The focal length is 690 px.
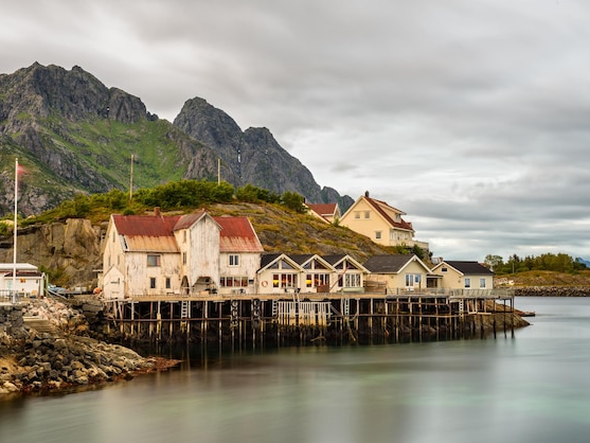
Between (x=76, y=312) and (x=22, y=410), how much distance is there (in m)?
27.3

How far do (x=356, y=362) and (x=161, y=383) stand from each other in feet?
53.4

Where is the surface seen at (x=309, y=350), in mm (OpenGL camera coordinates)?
(1225, -10644, -57002)

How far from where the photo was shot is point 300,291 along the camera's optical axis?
2616 inches

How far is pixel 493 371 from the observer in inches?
1912

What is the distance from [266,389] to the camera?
4037cm

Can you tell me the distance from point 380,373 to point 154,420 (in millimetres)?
18847

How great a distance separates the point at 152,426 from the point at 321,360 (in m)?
21.5

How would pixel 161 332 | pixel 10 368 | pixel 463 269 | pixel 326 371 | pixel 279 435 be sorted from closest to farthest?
pixel 279 435, pixel 10 368, pixel 326 371, pixel 161 332, pixel 463 269

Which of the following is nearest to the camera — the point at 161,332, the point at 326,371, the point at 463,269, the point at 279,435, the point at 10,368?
the point at 279,435

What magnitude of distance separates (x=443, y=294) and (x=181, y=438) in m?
44.9

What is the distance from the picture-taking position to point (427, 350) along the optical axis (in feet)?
193

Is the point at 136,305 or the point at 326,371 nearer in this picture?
the point at 326,371

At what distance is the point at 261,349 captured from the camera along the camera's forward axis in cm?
5681

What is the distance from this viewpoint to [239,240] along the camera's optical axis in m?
66.2

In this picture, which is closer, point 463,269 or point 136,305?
point 136,305

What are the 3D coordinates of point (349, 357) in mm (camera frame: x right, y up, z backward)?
(4181, -10541, -53384)

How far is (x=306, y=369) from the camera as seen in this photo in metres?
47.6

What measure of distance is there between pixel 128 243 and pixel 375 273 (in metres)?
25.3

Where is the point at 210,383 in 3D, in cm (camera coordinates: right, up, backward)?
(-510, -972, -4146)

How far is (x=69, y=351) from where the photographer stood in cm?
4019

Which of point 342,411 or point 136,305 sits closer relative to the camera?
point 342,411

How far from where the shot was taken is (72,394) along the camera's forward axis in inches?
1413
